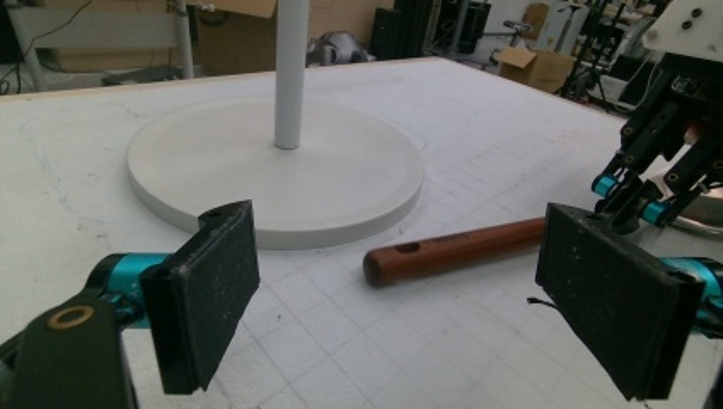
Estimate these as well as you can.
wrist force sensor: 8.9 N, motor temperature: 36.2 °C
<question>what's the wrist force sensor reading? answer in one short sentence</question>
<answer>the wrist force sensor reads 8.9 N.</answer>
<question>Find the depth of the brown wooden handle at pixel (456, 249). Give it in mm. A rough figure will do. Answer in JSON.</question>
<answer>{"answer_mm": 197}</answer>
<question>Please determine how far apart the spot at pixel (512, 92) and the brown wooden handle at pixel (456, 249) are. Give it in mm. A rough figure will do. Answer in JSON.</question>
<answer>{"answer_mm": 443}</answer>
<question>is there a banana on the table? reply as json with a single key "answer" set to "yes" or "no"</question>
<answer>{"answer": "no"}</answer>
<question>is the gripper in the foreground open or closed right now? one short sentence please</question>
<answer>the gripper is open, with a wide gap between its fingers.</answer>
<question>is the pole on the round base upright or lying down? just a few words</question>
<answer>standing upright</answer>
